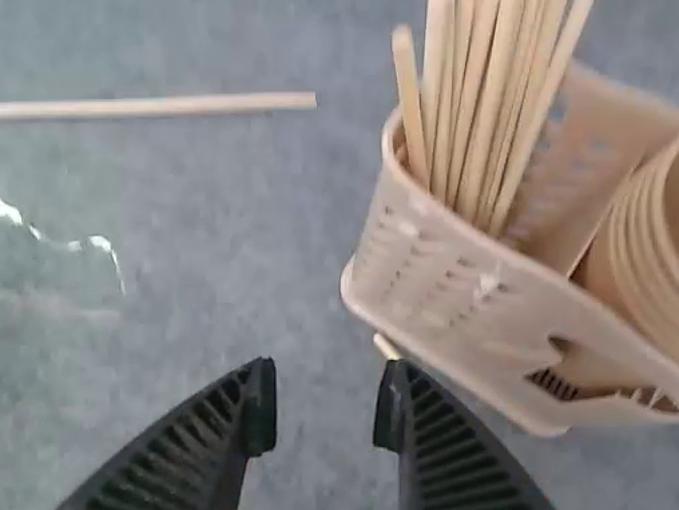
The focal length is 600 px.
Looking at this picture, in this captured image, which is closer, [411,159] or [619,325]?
[619,325]

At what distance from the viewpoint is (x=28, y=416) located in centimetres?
29.4

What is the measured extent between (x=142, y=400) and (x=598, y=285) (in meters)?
0.22

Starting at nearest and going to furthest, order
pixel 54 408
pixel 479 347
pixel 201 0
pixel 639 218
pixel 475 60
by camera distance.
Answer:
1. pixel 639 218
2. pixel 475 60
3. pixel 479 347
4. pixel 54 408
5. pixel 201 0

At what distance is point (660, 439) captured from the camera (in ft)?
1.04

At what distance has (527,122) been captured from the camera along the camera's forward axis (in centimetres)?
21.7

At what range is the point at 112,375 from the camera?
304 millimetres

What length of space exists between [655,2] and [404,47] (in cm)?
33.3

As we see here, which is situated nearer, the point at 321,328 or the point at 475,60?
the point at 475,60

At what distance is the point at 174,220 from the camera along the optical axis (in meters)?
0.33

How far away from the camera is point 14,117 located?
34.7 cm

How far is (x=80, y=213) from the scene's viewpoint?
13.01 inches

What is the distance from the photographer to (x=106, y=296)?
31.7 centimetres

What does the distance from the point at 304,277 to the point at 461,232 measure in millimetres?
160

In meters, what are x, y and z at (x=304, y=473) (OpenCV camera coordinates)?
(-0.018, 0.108, 0.295)

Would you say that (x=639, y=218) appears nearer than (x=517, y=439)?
Yes

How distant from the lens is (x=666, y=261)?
6.01 inches

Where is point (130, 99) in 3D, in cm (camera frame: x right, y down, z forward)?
(-12.2, -9.1, 35.7)

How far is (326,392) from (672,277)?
0.19m

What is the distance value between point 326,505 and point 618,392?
0.486 feet

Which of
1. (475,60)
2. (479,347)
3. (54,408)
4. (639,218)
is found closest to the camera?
(639,218)

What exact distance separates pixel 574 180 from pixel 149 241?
0.708 feet

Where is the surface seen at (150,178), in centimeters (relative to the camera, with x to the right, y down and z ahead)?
(-10.7, -4.3, 34.1)
